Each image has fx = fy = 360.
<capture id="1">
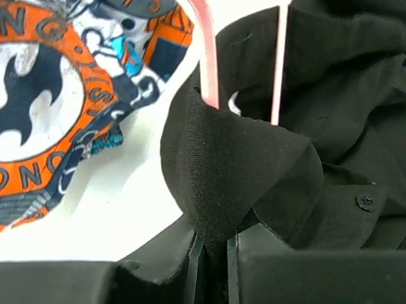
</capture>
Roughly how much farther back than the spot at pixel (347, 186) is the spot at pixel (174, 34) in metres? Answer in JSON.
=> {"answer_m": 0.053}
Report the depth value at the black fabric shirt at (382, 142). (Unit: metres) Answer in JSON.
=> {"answer_m": 0.289}
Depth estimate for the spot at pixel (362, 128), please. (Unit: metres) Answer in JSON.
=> {"answer_m": 0.279}
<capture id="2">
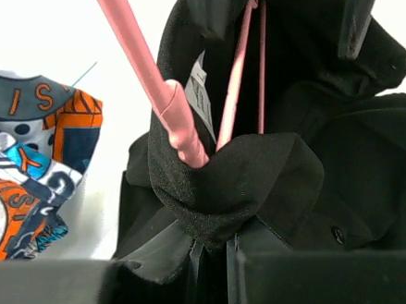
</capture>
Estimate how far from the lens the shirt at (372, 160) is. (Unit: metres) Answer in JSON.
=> {"answer_m": 0.278}
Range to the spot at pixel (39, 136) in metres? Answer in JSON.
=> {"answer_m": 0.285}
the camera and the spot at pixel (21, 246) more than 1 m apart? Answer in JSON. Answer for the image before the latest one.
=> {"answer": false}
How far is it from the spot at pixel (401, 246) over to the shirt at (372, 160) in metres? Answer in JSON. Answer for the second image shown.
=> {"answer_m": 0.071}
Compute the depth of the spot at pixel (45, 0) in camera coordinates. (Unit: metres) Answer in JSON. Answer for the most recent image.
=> {"answer_m": 0.556}
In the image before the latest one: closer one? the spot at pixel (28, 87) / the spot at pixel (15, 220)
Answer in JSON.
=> {"answer": "spot at pixel (28, 87)"}
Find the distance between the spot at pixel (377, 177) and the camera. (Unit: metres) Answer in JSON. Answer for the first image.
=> {"answer_m": 0.278}
